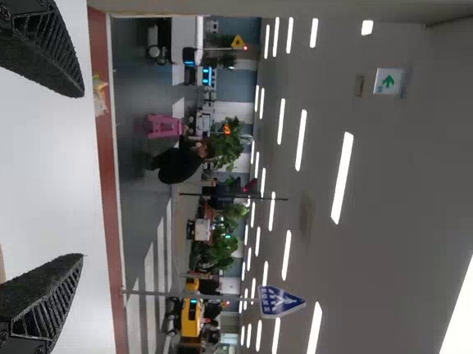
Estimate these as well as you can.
**Question:** If you cropped inward from the right edge of this photo, which would be cut off first, the blue sign near column 277, row 302 or the white sign near column 388, row 81?
**Answer:** The white sign

**Question:** An arrow in the image starts at the white sign near column 388, row 81 and ends at the blue sign near column 277, row 302. Ignoring vertical movement, which way does it point, left or right?
**Answer:** Left

